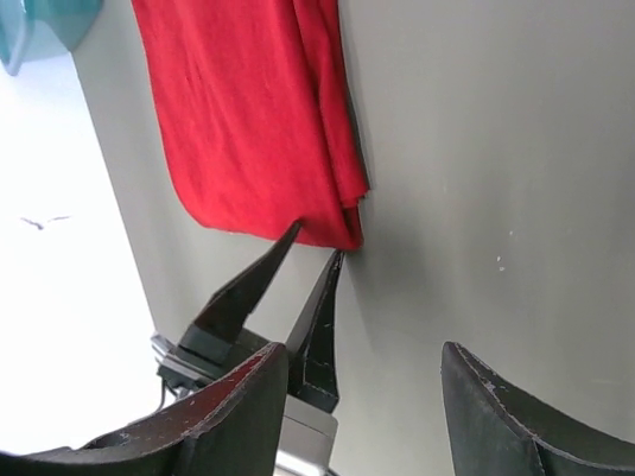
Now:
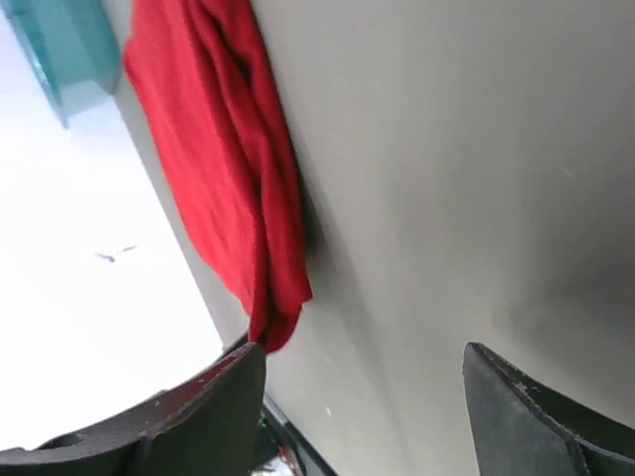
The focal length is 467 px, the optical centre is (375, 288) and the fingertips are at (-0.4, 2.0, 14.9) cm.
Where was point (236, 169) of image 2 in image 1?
[295, 64]
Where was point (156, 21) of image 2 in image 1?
out of view
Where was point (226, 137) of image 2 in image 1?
[288, 29]
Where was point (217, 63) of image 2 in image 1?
out of view
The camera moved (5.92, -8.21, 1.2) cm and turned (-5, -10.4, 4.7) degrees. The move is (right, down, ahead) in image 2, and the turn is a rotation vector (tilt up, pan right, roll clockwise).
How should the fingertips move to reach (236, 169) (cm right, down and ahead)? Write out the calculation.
Same point in image 1: (295, 64)
Lens distortion: small
Without the rotation = (295, 64) rotated by (5, 10.4, -4.7) degrees = (359, 20)
Parallax in y = 20 − 169 = -149 px
Pixels from centre = 20 − 288 = -268 px
Depth = (focal length × move down − pixels from centre × move ahead) ÷ parallax = (467 × (-8.21) − (-268) × 1.2) ÷ (-149) = (-3834.07 − (-321.6)) ÷ (-149) = -3512.47 ÷ (-149) = 23.6 cm
Right of the camera = (x − centre x) × depth ÷ focal length = (236 − 375) × 23.6 ÷ 467 = -7.0 cm
Down from the camera = (y − centre y) × depth ÷ focal length = (169 − 288) × 23.6 ÷ 467 = -6.0 cm
From the fingertips = (right, down, depth) − fingertips = (-7.0, -6.0, 23.6) − (-0.4, 2.0, 14.9) = (-6.6, -8.0, 8.7) cm
Would closing now pinch that exact spot? no
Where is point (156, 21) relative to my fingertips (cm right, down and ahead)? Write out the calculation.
Same point in image 1: out of view, so can't triangulate
Depth ≈ 25.9 cm
Right of the camera ≈ -12.3 cm
Down from the camera ≈ -15.0 cm
From the fingertips = (right, down, depth) − fingertips = (-12.3, -15.0, 25.9) − (-0.4, 2.0, 14.9) = (-11.9, -17.0, 11.0) cm
Would closing now pinch that exact spot? no
